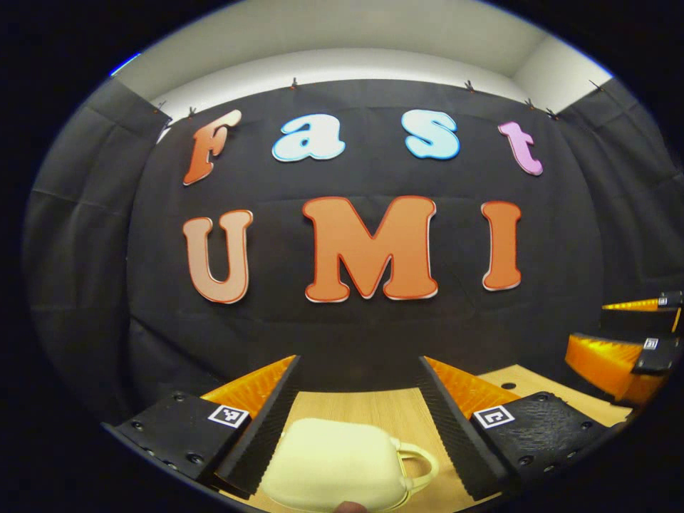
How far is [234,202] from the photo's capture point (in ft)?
2.168

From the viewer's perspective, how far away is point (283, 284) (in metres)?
0.644

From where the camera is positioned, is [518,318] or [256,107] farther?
[256,107]

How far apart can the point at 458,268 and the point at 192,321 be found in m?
0.926

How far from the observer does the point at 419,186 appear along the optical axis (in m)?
0.618

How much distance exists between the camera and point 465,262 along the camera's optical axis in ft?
1.987

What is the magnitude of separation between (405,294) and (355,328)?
187 millimetres

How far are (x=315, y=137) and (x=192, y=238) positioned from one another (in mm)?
565

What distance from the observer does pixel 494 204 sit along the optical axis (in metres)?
0.594

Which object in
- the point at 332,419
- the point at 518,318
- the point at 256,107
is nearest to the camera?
the point at 332,419

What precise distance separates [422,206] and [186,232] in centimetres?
79.1

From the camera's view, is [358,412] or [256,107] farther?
[256,107]

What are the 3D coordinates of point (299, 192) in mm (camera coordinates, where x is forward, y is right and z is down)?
(642, -129, -218)

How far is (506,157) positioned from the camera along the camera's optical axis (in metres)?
0.590

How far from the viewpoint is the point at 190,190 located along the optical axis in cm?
68.4

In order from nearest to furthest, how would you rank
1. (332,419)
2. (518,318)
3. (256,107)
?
(332,419), (518,318), (256,107)

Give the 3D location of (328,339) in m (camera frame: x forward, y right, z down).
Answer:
(0.641, -0.043, 0.284)

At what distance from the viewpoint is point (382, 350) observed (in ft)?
2.067

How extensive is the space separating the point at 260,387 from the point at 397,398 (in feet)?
2.179

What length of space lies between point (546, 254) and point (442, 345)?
0.548 meters

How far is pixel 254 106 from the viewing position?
2.211 ft

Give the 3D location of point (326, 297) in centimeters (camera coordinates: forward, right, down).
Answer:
(63.0, -4.4, 13.2)
